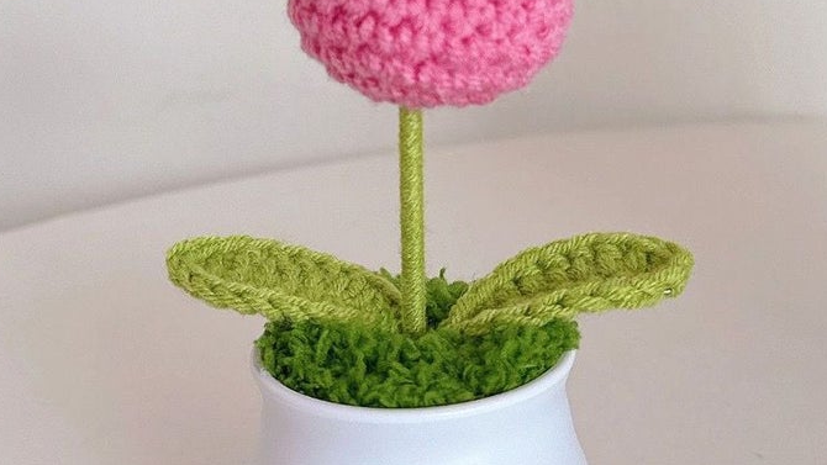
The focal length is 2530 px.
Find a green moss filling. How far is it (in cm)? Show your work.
Position in the image: (411, 359)
Endpoints: (258, 359), (572, 348)
Span in pixels = √((572 − 258)² + (359 − 348)²) = 314 px
Physical span ≈ 5.1 cm
Distance = focal length × physical span / span in pixels = 2530 × 5.1 / 314 = 41.1 cm
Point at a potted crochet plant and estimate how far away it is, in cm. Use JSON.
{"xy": [410, 355], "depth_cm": 41.4}
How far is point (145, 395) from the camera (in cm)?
50.1
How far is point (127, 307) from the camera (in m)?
0.55
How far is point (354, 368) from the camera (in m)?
0.41
